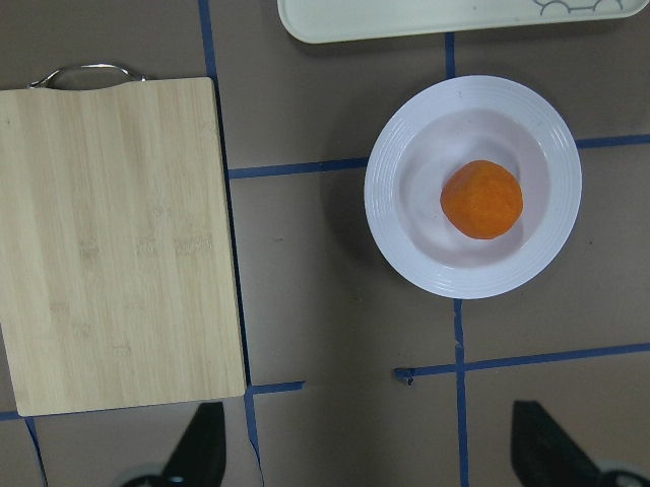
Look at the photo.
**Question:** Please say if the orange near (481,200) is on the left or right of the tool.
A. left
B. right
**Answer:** B.

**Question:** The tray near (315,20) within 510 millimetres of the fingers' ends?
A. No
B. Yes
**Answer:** B.

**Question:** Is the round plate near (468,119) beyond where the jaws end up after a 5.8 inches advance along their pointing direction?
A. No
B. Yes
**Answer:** B.

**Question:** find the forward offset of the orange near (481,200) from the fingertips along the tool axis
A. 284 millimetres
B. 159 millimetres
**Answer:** A.

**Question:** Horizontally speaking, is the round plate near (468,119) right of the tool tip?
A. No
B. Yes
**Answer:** B.

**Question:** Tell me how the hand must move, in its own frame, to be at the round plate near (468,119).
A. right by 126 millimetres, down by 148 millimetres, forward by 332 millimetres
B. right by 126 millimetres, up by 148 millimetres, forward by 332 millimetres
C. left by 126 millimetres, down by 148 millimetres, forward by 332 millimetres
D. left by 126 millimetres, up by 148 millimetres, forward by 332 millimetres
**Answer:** B.

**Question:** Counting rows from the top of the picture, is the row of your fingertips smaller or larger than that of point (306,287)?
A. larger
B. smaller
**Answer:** A.

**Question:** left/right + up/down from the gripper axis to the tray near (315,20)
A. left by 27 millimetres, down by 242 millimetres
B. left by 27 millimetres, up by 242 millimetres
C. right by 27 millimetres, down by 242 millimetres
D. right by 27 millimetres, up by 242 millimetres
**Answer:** B.

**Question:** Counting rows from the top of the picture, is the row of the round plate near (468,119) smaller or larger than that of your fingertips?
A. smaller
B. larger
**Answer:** A.

